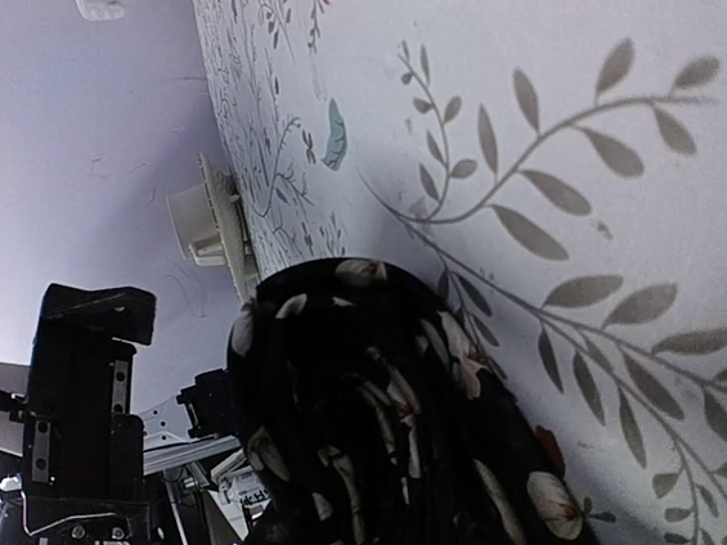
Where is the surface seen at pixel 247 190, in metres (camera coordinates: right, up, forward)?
(-0.104, 0.073, 0.382)

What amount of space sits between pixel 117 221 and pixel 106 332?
0.501 metres

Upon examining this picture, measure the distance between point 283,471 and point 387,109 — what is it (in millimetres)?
70

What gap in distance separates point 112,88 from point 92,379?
0.533 metres

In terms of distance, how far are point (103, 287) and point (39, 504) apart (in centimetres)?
59.6

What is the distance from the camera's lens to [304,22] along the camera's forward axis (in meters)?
0.103

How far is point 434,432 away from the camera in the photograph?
7.0 cm

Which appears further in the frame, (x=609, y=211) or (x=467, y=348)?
(x=467, y=348)

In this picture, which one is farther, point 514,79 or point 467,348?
point 467,348

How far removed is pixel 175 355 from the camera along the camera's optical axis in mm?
753

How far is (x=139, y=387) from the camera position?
2.452 feet

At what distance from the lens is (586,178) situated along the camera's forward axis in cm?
4.0

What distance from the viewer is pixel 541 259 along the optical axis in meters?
0.051

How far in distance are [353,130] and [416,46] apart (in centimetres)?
3.7

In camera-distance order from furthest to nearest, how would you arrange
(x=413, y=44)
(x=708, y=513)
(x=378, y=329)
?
(x=378, y=329)
(x=413, y=44)
(x=708, y=513)

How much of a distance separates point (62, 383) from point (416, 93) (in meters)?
0.221

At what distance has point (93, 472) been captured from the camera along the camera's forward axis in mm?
180

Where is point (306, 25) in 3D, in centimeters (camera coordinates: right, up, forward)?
(-1.5, 6.4, 10.1)

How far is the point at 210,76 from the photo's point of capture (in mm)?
488

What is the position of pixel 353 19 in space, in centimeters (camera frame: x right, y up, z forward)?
(-0.2, 4.9, 7.6)

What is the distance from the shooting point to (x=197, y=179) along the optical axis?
652 millimetres

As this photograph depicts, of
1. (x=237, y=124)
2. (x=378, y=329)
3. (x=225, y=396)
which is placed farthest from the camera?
(x=225, y=396)

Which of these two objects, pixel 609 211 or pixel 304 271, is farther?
pixel 304 271
